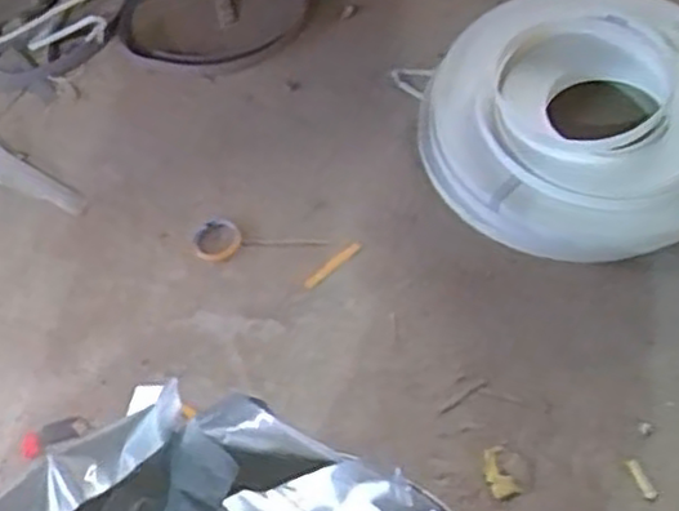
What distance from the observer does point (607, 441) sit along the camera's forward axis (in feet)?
2.983

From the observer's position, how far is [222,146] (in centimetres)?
115.3

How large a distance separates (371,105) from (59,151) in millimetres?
420

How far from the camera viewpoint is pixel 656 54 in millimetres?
1077

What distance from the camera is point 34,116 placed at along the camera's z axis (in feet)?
3.838

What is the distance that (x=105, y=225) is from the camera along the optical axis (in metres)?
1.066

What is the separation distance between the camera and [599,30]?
43.42 inches

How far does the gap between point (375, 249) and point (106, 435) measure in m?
0.687

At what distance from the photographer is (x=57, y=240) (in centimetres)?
106.9

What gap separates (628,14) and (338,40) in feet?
1.296

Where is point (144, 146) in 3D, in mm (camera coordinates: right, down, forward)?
(-266, -149, 1182)

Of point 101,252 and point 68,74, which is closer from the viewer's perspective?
point 101,252

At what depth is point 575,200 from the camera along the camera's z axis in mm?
990

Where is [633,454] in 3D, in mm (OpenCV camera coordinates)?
(306, 208, 901)

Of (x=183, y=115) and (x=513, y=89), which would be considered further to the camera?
(x=183, y=115)

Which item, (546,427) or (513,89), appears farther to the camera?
(513,89)

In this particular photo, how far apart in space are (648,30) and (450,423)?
0.567 metres

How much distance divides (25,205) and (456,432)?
606mm

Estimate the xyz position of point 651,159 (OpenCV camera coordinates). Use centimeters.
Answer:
(36.3, -11.2, 100.3)

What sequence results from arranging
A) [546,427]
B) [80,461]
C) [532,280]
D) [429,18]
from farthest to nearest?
[429,18] → [532,280] → [546,427] → [80,461]

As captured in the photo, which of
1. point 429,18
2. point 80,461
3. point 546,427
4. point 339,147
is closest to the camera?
point 80,461

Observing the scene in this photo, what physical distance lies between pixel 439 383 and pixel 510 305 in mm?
135

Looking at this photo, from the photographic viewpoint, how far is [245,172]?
1.127 m
